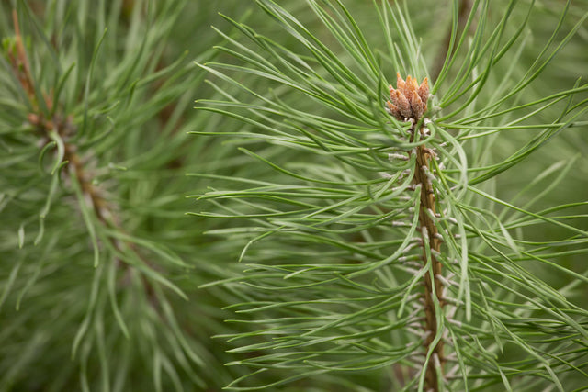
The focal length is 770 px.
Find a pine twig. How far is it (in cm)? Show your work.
Pixel: (71, 152)
Edges: (13, 9), (156, 307)
Span in pixels = sqrt((156 - 13)**2 + (307 - 9)**2) = 331 px
Real span ~ 11.0 cm
Distance = focal length * real span / span in pixels = 770 * 11.0 / 331 = 25.6 cm
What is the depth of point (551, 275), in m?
0.321
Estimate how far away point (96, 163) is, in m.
0.277
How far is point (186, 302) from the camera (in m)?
0.306
